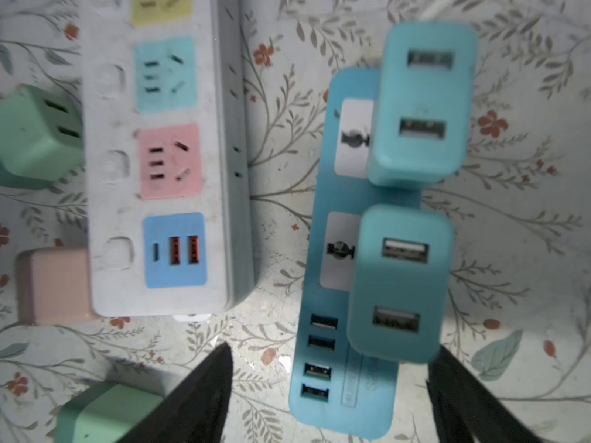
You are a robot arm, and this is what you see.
whats the distance gripper tips -> the white power strip near <163, 77>
(in inches) Roughly is fine. Answer: 6
whats the distance gripper tips -> the teal plug near <35, 120>
(in inches) Roughly is fine. Answer: 8
whats the distance gripper tips -> the teal usb charger near <407, 237>
(in inches) Roughly is fine. Answer: 2
With depth held fixed, what translation aligns the gripper with the teal power strip near <342, 383> (inches)? Roughly is fine. Answer: right by 0 / down by 1
